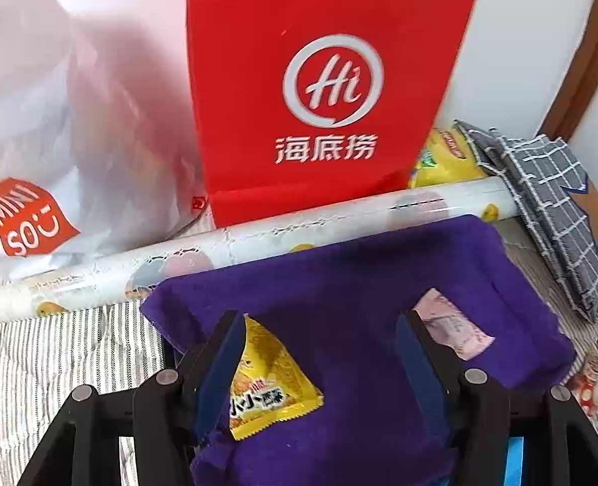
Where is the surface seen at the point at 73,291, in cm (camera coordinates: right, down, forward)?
(-19.9, 4.3, 21.6)

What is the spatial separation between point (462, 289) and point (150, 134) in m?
0.338

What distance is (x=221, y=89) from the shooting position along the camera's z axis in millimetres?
205

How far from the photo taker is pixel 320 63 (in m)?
0.207

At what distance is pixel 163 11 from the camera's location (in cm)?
20.8

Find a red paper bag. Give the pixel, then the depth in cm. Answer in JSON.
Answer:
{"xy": [321, 90], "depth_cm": 22.6}

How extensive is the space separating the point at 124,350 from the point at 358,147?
0.929 feet

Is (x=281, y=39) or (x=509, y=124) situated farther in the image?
(x=509, y=124)

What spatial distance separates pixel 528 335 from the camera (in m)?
0.232

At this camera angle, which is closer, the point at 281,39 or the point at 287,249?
the point at 281,39

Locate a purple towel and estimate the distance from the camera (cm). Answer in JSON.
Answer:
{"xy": [356, 290], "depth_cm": 27.3}

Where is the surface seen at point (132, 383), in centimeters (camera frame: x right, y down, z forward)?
(-13.9, 11.5, 20.9)

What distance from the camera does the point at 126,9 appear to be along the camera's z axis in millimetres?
191

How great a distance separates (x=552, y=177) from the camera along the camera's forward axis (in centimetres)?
36.8

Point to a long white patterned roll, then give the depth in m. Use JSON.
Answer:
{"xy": [236, 240], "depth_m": 0.254}

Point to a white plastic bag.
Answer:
[35,130]

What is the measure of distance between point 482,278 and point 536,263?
12.3cm

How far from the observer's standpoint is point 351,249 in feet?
0.898

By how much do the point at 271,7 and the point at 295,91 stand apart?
0.239 feet

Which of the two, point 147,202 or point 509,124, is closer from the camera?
point 147,202

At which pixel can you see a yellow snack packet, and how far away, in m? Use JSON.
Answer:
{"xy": [266, 386], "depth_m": 0.181}

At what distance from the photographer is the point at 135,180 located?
0.748 ft
